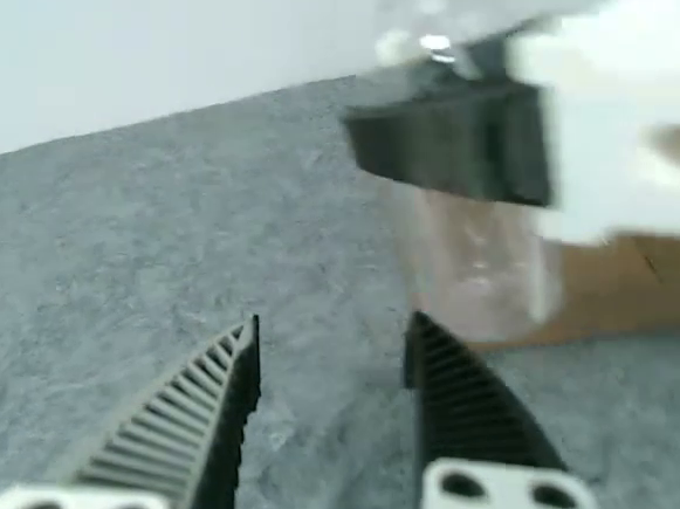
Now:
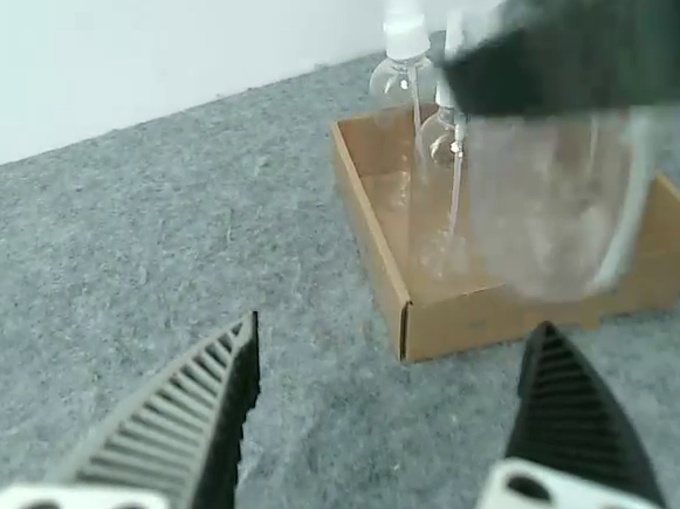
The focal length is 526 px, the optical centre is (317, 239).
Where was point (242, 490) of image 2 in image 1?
[277, 458]
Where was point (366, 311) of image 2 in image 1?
[400, 306]
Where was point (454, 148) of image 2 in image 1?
hidden
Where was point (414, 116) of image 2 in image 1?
hidden
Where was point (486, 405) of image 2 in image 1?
hidden
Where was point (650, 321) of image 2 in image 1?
[665, 339]
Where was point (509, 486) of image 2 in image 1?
on the gripper
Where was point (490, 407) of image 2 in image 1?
hidden
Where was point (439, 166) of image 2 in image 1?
hidden
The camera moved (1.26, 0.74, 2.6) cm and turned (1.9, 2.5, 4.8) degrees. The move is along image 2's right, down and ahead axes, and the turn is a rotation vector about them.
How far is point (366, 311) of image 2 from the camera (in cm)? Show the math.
Match in image 1: (400, 306)
Lens distortion: small
Without the rotation = (400, 306) rotated by (-1.9, -2.5, -4.8) degrees = (383, 317)
Shift in x = 383 - 366 = 17 px
Pixels from centre = 383 - 317 = 66 px
Depth = (focal length * move right - pixels from centre * move ahead) / shift = (526 * 1.26 - 66 * 2.6) / 17 = (662.76 - 171.6) / 17 = 491.16 / 17 = 28.9 cm
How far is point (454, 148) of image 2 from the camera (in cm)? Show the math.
Match in image 1: hidden, so can't triangulate
Estimated depth: about 24.2 cm
